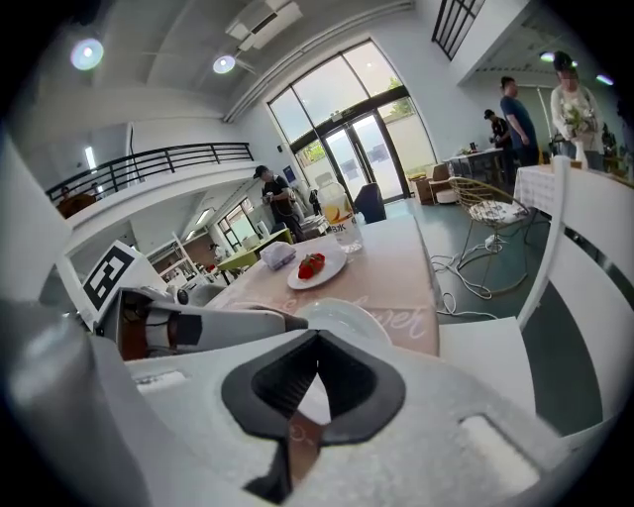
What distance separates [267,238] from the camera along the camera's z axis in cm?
167.4

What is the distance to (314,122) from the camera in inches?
131.60

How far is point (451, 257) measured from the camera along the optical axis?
113.1 centimetres

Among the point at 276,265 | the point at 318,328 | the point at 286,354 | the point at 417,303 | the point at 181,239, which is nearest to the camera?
the point at 286,354

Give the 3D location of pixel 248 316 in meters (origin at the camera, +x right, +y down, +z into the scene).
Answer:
(-0.049, 0.044, 0.095)

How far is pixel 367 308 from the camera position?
0.19m

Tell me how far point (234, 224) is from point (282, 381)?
250.16 inches

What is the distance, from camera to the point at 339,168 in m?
3.90

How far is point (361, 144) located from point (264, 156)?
2.91 m

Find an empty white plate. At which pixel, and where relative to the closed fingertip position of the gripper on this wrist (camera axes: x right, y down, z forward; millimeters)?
[350, 320], offset (48, 33, 73)

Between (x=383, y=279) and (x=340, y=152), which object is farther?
(x=340, y=152)

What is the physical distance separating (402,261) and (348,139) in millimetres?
4485

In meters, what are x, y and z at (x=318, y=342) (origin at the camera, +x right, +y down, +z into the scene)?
(0.000, 0.061, 0.093)

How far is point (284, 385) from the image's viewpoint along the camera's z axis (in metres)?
0.07

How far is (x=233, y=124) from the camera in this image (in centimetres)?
357.3

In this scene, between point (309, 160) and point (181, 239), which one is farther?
point (181, 239)

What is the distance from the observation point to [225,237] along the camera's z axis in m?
5.45

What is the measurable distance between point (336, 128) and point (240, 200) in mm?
4051
